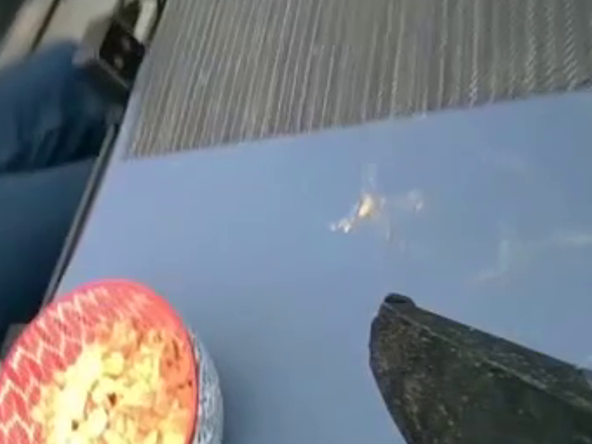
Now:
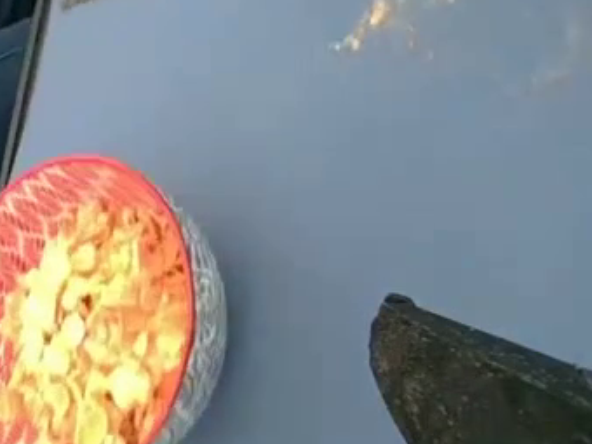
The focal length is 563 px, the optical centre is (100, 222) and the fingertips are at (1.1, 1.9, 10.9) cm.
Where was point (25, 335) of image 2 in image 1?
[55, 421]
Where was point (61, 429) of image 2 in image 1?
out of view
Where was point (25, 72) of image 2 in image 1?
[82, 204]
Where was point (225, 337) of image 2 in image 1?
[220, 441]
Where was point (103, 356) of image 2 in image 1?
out of view
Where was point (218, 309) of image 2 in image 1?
[216, 417]
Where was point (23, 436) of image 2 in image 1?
out of view
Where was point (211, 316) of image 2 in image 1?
[209, 422]
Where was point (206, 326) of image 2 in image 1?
[204, 430]
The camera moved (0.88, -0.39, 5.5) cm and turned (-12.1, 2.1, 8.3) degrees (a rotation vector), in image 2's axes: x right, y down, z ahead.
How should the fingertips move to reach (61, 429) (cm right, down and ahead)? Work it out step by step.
In image 1: out of view, so can't triangulate
Estimated depth ≈ 19.4 cm
Right of the camera = (x − centre x) × depth ÷ focal length = (61 − 100) × 19.4 ÷ 563 = -1.3 cm
Down from the camera = (y − centre y) × depth ÷ focal length = (429 − 222) × 19.4 ÷ 563 = 7.1 cm
From the fingertips = (right, down, depth) − fingertips = (-1.3, 7.1, 19.4) − (1.1, 1.9, 10.9) = (-2.4, 5.2, 8.5) cm
Is that point where the fingertips would close? no
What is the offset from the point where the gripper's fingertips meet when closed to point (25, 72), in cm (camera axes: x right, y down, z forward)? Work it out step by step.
In image 1: (82, 204)
Lens distortion: small
Without the rotation = (82, 204) rotated by (12.1, -2.1, -8.3) degrees = (49, 87)
Disparity in x = 49 − 25 = 24 px
Pixels from centre = 49 − 100 = -51 px
Depth = (focal length × move right − pixels from centre × move ahead) ÷ disparity = (563 × 0.88 − (-51) × 5.5) ÷ 24 = (495.44 − (-280.5)) ÷ 24 = 775.94 ÷ 24 = 32.3 cm
Right of the camera = (x − centre x) × depth ÷ focal length = (25 − 100) × 32.3 ÷ 563 = -4.3 cm
Down from the camera = (y − centre y) × depth ÷ focal length = (72 − 222) × 32.3 ÷ 563 = -8.6 cm
From the fingertips = (right, down, depth) − fingertips = (-4.3, -8.6, 32.3) − (1.1, 1.9, 10.9) = (-5.4, -10.5, 21.4) cm
Is that point where the fingertips would close? no
